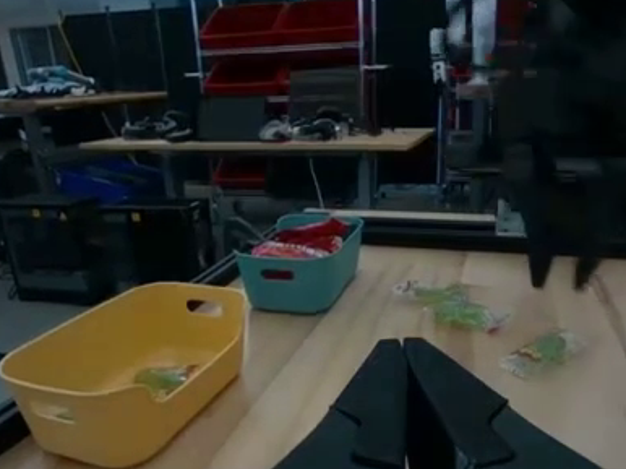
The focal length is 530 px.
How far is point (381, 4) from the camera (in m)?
3.310
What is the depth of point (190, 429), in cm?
33.9
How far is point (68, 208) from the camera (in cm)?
250.6
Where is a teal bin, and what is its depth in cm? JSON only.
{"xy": [289, 284], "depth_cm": 48.5}
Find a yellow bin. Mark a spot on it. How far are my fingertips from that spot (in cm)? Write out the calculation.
Where the fingertips would meet: pixel (394, 364), depth ≈ 11.0 cm
Yellow bin: pixel (99, 421), depth ≈ 28.3 cm
Forward = object depth − fingertip depth = 28.3 − 11.0 = 17.3 cm
Right of the fingertips ≈ -14.4 cm
Down from the fingertips ≈ 6.2 cm
Straight-line distance = √(forward² + right² + down²) = √(17.3² + (-14.4)² + 6.2²) = 23.3 cm
